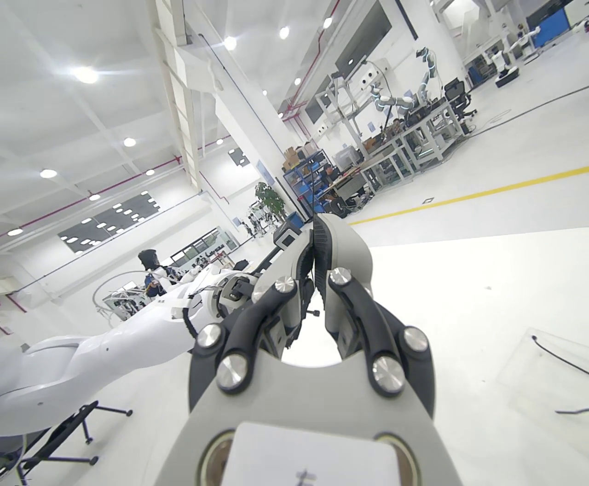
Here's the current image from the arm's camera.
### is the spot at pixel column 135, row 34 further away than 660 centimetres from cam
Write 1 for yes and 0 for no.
0

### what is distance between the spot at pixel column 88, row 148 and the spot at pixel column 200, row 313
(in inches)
284.8 inches

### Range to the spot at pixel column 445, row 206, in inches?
86.5 inches

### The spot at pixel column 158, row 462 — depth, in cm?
146.3 centimetres

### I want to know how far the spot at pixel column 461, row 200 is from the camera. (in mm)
2114 millimetres

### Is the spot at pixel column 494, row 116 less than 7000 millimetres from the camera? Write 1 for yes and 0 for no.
1

